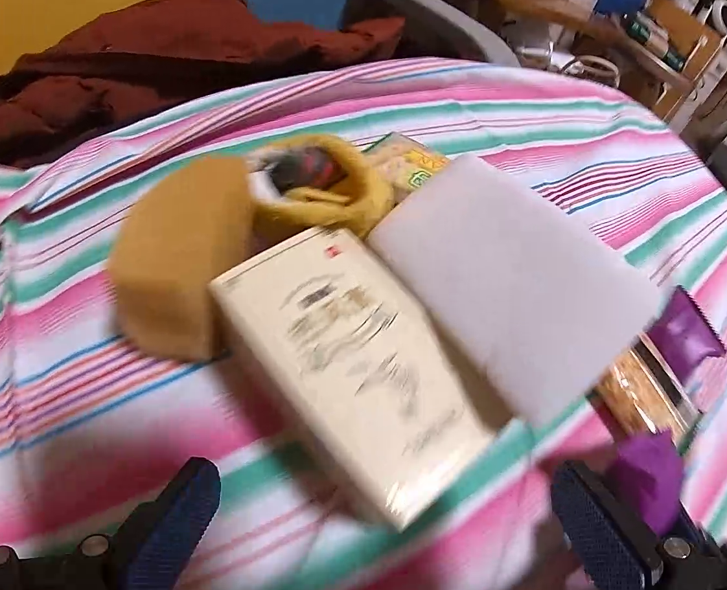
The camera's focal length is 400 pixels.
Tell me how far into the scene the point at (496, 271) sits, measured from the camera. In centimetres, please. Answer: 11.9
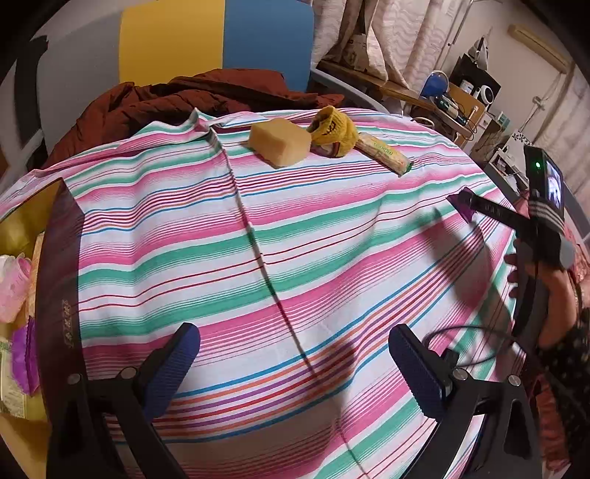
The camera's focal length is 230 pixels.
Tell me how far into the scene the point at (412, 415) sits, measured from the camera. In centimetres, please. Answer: 12.0
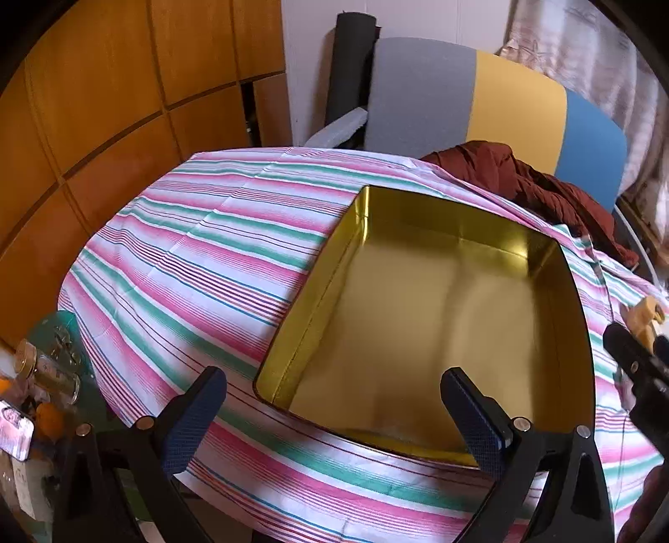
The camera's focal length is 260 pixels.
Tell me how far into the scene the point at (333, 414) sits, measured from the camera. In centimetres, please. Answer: 18.9
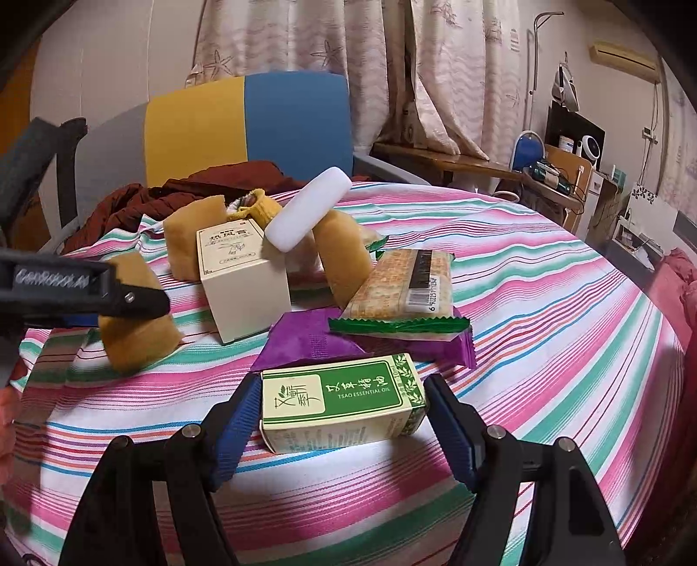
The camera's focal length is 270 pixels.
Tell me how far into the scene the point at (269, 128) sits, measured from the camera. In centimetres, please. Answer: 73.7
